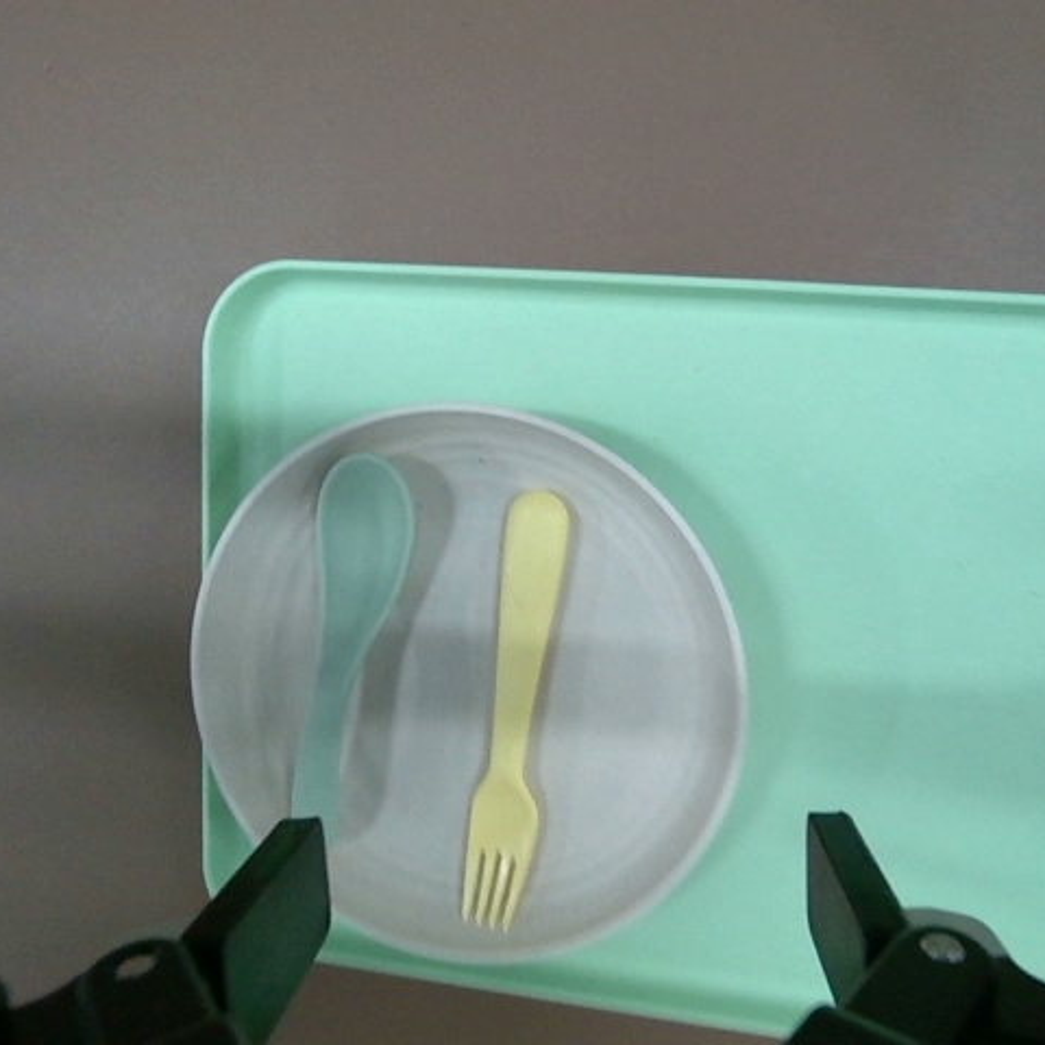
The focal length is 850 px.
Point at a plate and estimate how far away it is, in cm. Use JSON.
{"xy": [641, 712], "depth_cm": 30.5}
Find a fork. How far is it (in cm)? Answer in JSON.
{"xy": [503, 817], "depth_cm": 31.2}
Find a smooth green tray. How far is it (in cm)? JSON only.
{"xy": [1002, 523], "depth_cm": 28.1}
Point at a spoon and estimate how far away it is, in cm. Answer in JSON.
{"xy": [364, 495], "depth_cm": 29.0}
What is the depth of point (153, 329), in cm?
32.0
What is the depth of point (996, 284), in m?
0.27
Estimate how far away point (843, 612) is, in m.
0.29
